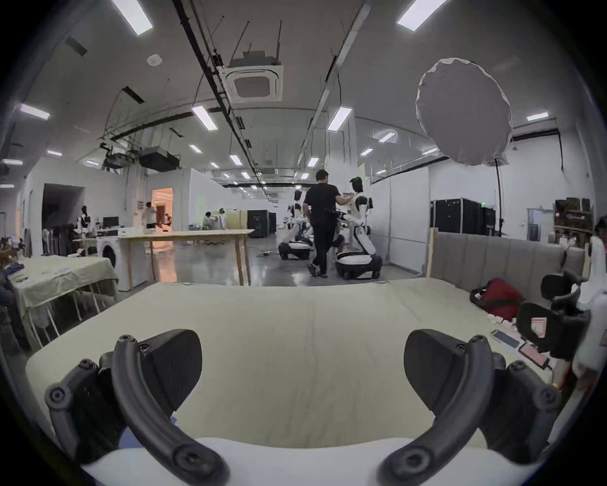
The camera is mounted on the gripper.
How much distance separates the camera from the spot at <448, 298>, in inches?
approx. 29.0 in

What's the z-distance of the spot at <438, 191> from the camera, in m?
approx. 5.977 m

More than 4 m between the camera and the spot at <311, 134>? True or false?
true

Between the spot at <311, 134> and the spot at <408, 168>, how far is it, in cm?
approx. 540.3 cm

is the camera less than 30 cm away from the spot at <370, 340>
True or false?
false

